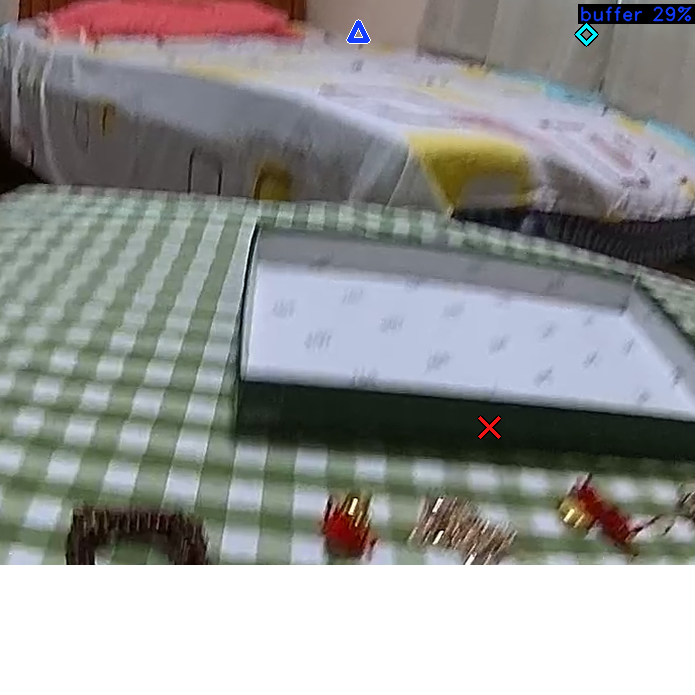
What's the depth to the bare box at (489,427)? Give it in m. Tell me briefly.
About 0.309 m.
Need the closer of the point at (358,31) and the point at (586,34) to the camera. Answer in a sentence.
Pretty sure it's the point at (586,34).
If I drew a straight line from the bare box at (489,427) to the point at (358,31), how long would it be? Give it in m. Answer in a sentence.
The distance is about 2.679 m.
